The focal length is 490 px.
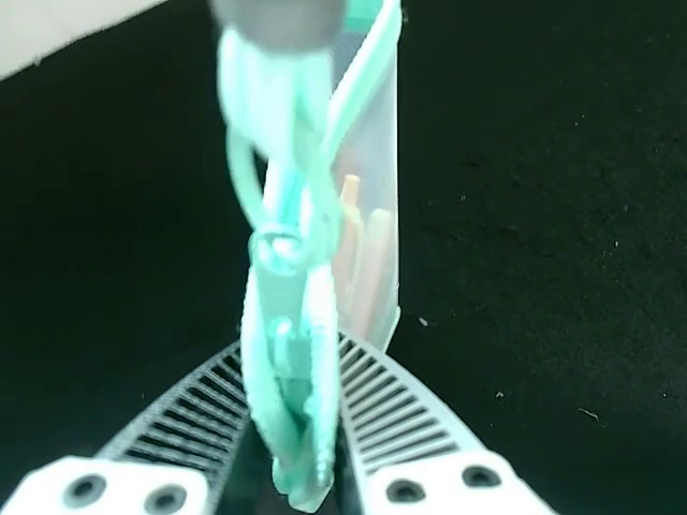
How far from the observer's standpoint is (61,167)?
13.50 inches

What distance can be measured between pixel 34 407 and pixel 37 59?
0.248 metres

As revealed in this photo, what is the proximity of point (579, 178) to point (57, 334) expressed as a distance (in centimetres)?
34.5

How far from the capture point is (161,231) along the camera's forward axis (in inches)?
12.75

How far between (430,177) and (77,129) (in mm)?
249

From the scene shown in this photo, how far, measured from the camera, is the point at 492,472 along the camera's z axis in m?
0.077

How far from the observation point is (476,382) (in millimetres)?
285

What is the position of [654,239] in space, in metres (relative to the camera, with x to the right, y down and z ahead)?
(0.191, -0.007, 0.291)

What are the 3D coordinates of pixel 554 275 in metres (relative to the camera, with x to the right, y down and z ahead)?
(0.132, 0.015, 0.293)

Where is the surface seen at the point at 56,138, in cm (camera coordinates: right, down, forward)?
(-19.6, -7.9, 34.8)

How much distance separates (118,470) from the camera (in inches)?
2.97

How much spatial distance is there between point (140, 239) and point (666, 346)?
1.073ft

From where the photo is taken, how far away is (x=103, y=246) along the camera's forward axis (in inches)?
12.85

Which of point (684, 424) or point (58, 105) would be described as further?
point (58, 105)

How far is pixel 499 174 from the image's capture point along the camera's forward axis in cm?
30.8

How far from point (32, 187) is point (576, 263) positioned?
36.3 cm

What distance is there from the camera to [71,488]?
0.240ft

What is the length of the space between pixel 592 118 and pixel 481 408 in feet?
0.632

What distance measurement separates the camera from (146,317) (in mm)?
313
